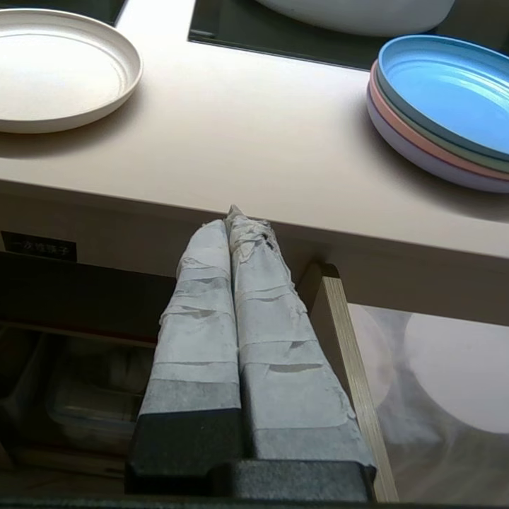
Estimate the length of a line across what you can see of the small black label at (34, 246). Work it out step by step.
Physical span ≈ 6.8 cm
Edges: (3, 241), (76, 253)
Span in the image = √((76 − 3)² + (253 − 241)²) = 74 px
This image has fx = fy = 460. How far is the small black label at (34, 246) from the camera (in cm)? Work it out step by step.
Depth = focal length × physical span / span in the image = 460 × 6.8 / 74 = 42.3 cm
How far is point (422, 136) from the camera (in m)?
0.372
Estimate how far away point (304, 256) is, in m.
0.384
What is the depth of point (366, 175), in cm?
39.3
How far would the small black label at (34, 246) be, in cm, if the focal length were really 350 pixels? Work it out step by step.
Depth = focal length × physical span / span in the image = 350 × 6.8 / 74 = 32.2 cm
